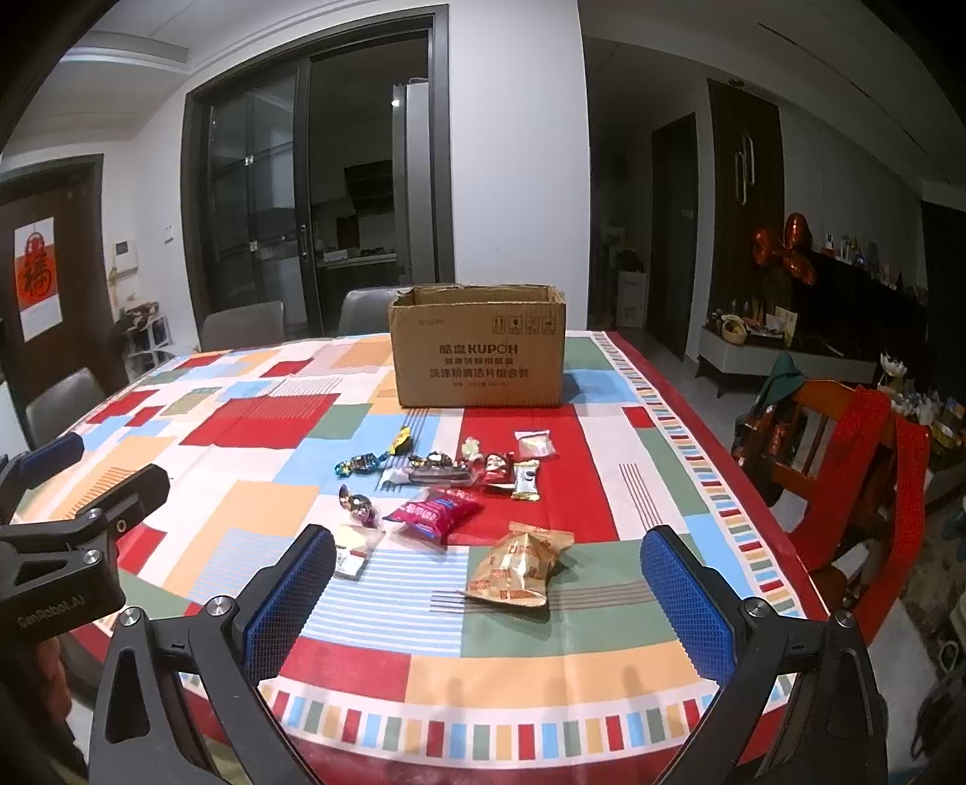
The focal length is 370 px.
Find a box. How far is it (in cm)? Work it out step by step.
Location: (477, 357)
Edges: (392, 346), (564, 346)
Span in the image = 564 - 392 = 172 px
Real span ≈ 22.9 cm
Depth = focal length * real span / span in the image = 370 * 22.9 / 172 = 49.3 cm
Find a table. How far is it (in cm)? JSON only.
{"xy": [604, 658], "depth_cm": 20.4}
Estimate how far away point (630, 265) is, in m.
3.39
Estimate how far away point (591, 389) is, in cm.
57.5
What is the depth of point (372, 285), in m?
3.41
